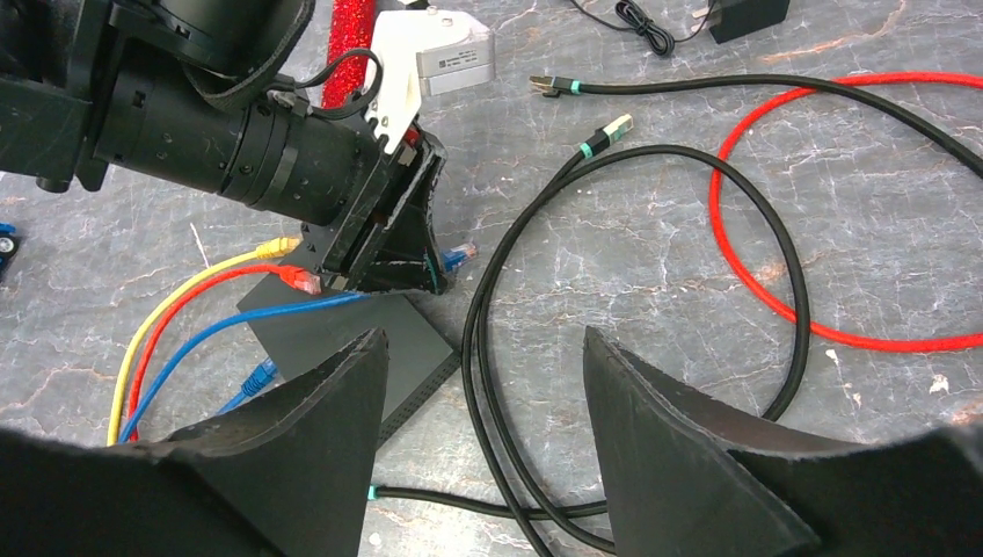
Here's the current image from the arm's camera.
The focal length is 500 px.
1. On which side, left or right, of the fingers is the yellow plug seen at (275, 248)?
In the photo, the yellow plug seen at (275, 248) is found to the left of the gripper.
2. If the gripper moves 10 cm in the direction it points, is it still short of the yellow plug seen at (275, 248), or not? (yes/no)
yes
